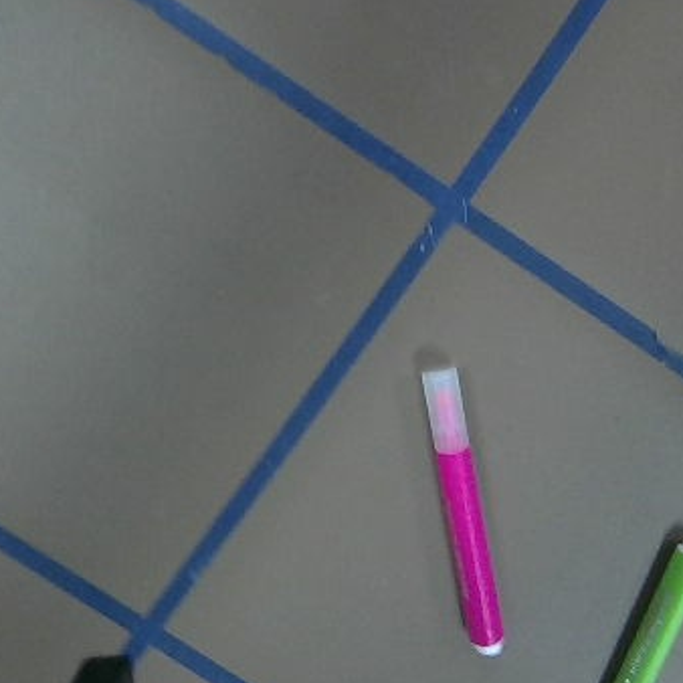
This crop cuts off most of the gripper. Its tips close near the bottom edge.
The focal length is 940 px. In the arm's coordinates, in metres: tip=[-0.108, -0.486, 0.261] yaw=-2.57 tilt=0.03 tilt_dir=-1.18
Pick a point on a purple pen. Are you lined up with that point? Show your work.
Purple pen: pixel (473, 566)
Spot straight below the gripper: (371, 415)
Error right in the image: about 0.044 m
Error up in the image: about -0.069 m
Image right, in the arm's axes = (cos(yaw), sin(yaw)) = (cos(-2.57), sin(-2.57)) = (-0.841, -0.541)
Image up, in the arm's axes = (-sin(yaw), cos(yaw)) = (0.541, -0.841)
Move = error right * image right + error up * image up = 0.044 * (-0.841, -0.541) + (-0.069) * (0.541, -0.841) = (-0.074, 0.034) m
New position = tip + move = (-0.108, -0.486) + (-0.074, 0.034) = (-0.182, -0.452) m
Distance to move = sqrt((-0.074)^2 + 0.034^2) = 0.081 m
Lined up (within 0.02 m)? 0.081 >= 0.02, so no
